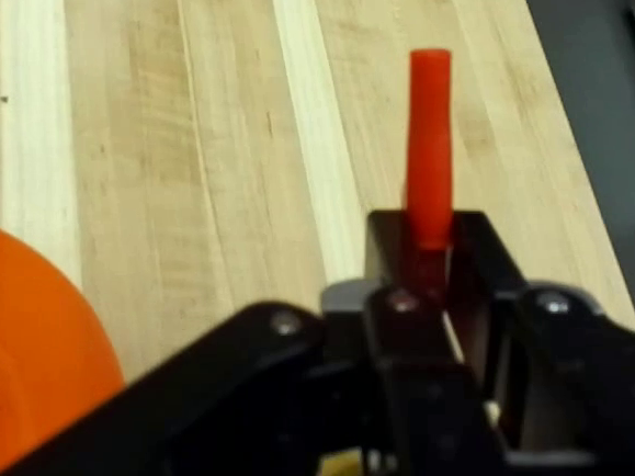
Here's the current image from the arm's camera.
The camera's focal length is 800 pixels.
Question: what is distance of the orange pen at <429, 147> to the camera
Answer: 16.6 cm

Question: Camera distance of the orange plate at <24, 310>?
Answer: 22.9 cm

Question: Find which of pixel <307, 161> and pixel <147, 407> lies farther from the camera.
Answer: Pixel <307, 161>

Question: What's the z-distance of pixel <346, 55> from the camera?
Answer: 39.1 cm

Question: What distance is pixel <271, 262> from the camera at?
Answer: 32.1 cm

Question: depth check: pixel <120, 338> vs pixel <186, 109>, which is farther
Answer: Pixel <186, 109>

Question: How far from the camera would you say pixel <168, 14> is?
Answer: 34.2 cm

